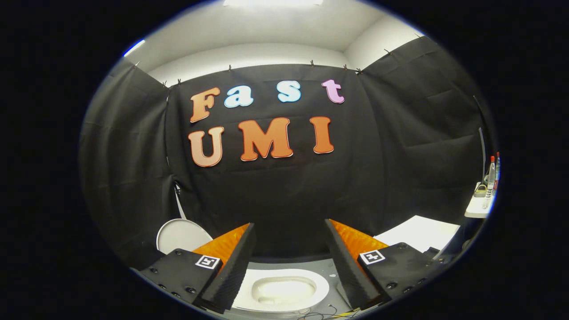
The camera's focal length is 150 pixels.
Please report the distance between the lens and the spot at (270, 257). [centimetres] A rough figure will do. 114 cm.
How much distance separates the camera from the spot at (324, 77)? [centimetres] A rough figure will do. 111 cm.
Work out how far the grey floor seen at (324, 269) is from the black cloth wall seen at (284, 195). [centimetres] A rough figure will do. 87 cm.
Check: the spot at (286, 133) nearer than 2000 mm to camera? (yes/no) Yes.
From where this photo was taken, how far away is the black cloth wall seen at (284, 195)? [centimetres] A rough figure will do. 107 cm.
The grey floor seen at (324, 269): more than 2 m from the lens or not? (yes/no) No.
